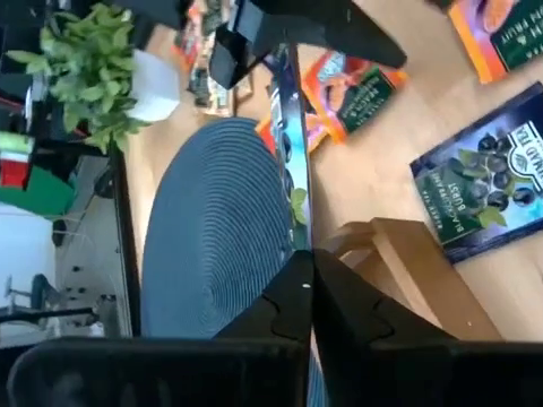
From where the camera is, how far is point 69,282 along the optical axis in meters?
3.80

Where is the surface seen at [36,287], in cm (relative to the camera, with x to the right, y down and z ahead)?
(-234.4, 84.2, 363.4)

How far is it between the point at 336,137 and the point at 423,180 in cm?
7.6

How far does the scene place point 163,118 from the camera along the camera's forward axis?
50.9cm

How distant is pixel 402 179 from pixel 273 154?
0.12 m

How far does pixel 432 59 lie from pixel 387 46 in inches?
1.93

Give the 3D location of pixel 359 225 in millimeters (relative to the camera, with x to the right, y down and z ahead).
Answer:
(43, 11, 181)

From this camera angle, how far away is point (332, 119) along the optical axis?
27.5 centimetres

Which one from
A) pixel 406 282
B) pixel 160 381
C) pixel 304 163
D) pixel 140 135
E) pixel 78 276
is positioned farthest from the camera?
pixel 78 276

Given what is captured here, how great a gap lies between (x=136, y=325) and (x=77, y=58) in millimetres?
362

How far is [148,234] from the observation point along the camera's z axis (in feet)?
1.71

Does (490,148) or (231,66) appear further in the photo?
(231,66)

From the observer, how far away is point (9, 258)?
369.9cm

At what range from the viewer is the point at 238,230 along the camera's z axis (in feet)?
1.16

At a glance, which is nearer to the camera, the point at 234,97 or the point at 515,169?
the point at 515,169

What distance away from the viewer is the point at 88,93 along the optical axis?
0.41m

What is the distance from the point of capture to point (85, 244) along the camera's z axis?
3.58m

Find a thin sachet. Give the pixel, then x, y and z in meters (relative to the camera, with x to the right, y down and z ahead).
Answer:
[292,148], at (0.007, -0.017, 0.117)
